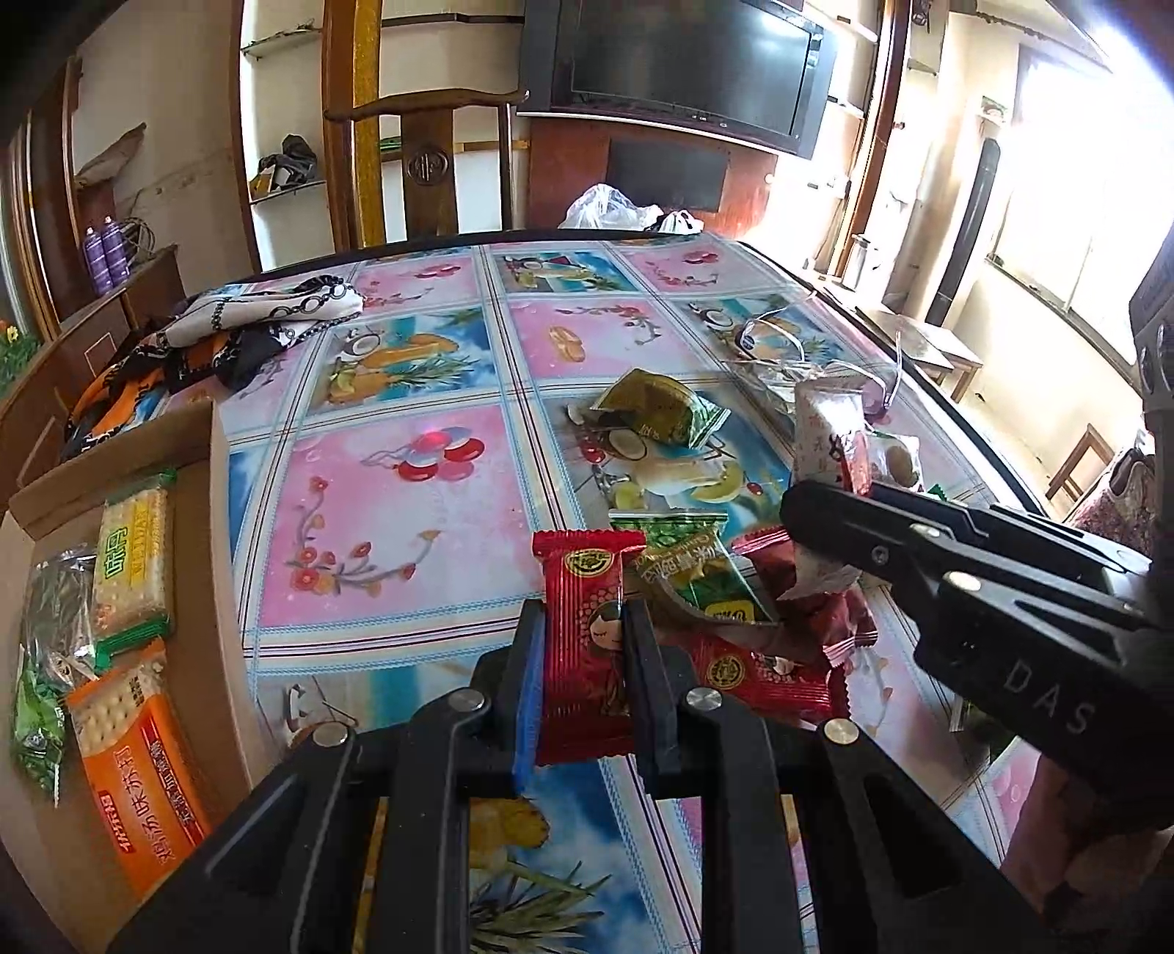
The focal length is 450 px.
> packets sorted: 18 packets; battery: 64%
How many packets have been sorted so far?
18 packets have been sorted so far.
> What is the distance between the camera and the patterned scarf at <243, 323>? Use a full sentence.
Along the camera's viewing axis, the patterned scarf at <243, 323> is 10.6 inches out.
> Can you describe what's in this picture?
A black gripper holds a wrapped snack over a table with a colourful printed cover, with more snack packets, a cardboard box and a scarf on it and a television in the background.
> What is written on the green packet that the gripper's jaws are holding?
The packet between the jaws is red, not green.
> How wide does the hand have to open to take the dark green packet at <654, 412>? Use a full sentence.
To fit around the dark green packet at <654, 412>, the fingers should spread 1.4 inches.
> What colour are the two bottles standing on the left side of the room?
Purple
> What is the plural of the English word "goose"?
Geese
